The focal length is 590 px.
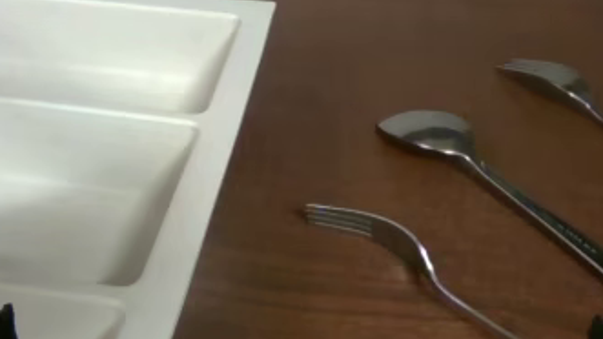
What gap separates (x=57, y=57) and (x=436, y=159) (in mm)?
256

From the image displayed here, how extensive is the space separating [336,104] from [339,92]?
0.047ft

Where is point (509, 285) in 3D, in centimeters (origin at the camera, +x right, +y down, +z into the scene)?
(10.0, 5.5, 29.1)

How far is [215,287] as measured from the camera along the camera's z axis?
28.2 cm

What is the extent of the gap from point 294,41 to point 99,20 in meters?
0.142

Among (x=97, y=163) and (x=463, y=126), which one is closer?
(x=97, y=163)

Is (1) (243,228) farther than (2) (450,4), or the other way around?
(2) (450,4)

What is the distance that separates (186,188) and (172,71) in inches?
6.07

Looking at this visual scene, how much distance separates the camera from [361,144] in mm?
358

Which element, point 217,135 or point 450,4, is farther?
point 450,4

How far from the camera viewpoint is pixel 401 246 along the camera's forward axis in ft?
0.993

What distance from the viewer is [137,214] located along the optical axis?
30.9 centimetres

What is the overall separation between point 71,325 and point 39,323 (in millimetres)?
14

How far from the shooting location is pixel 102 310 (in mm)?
225

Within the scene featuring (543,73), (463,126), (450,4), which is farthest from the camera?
(450,4)

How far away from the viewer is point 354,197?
0.327 metres

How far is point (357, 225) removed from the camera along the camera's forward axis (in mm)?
312

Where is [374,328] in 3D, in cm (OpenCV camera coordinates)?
(3.2, 7.1, 27.0)

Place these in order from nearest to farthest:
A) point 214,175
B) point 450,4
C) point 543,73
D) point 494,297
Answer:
point 214,175
point 494,297
point 543,73
point 450,4

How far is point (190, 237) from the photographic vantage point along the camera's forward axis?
239 millimetres

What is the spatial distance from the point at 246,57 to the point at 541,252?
0.188 m

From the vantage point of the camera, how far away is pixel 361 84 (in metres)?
0.404

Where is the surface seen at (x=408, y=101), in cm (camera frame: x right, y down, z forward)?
(7.1, -4.6, 39.2)
